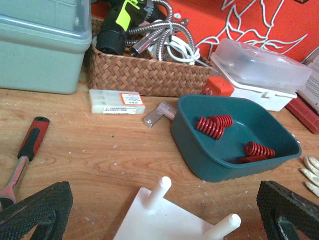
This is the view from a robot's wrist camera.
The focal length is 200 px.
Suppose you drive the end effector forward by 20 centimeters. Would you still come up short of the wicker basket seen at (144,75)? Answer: yes
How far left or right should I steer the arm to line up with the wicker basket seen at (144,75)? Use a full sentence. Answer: Laterally, the wicker basket seen at (144,75) lies away from the gripper tips by 3.9 centimeters left.
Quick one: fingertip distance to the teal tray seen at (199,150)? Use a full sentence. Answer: The gap from the gripper tips to the teal tray seen at (199,150) is around 19.6 centimeters.
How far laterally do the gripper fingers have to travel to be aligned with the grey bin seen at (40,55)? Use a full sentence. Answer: The horizontal offset in the image from the tool tip to the grey bin seen at (40,55) is 17.5 centimeters left.
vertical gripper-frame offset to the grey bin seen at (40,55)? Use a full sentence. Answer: The vertical component of the grey bin seen at (40,55)'s offset from the gripper axis, in the wrist image, is 4.0 centimeters up.
